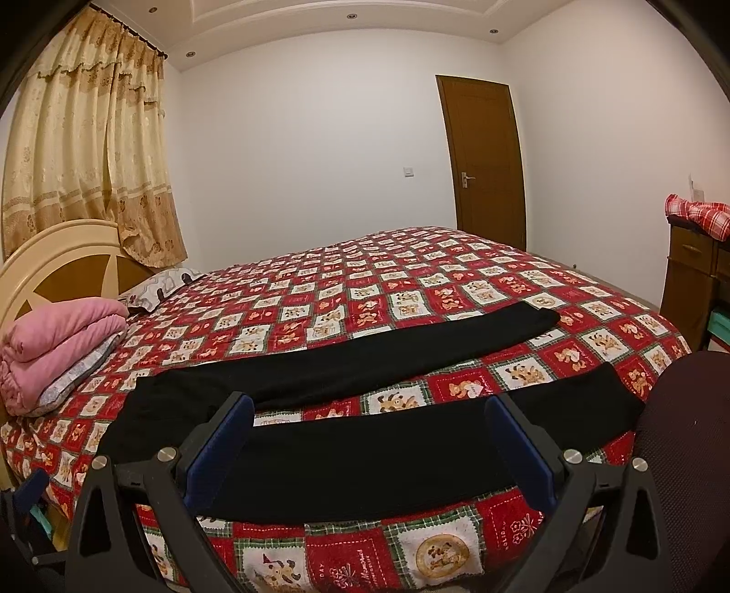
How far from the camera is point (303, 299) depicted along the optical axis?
824mm

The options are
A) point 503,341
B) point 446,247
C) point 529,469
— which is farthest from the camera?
point 446,247

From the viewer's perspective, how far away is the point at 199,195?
2.022 metres

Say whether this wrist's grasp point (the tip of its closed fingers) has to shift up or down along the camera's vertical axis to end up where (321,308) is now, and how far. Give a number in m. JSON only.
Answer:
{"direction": "up", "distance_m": 0.054}

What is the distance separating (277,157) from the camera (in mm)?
2072

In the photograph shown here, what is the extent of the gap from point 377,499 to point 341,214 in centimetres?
240.0

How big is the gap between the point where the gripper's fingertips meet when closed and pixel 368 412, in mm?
243

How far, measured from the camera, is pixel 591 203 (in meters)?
1.708

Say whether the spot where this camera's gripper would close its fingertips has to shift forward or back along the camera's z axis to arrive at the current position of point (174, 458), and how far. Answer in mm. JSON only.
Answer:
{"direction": "back", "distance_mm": 64}

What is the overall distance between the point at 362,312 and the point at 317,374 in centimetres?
24.4

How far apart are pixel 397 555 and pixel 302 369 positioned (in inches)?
13.00

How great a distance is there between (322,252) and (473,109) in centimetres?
226.9

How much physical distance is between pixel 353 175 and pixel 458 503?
8.196 ft

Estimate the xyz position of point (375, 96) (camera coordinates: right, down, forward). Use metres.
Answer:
(0.070, -2.011, 2.002)

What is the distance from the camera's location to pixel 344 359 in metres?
0.470

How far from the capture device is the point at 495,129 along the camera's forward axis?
2.230 meters

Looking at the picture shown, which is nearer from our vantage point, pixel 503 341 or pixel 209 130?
pixel 503 341

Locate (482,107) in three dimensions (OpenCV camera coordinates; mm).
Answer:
(1174, -2134, 2122)

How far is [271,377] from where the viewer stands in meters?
0.439

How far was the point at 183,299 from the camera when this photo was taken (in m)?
1.044

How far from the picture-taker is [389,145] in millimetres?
2215

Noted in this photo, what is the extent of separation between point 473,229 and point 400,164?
3.237 feet

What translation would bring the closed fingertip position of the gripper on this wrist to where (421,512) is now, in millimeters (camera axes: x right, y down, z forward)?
(53, 161, 98)

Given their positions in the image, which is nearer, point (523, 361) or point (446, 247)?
point (523, 361)

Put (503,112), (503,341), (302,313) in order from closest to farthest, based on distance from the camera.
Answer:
(503,341) → (302,313) → (503,112)

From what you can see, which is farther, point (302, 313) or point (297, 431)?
point (302, 313)

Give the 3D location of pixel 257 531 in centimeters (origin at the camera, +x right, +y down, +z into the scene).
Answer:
(-11.7, 22.8, 21.4)
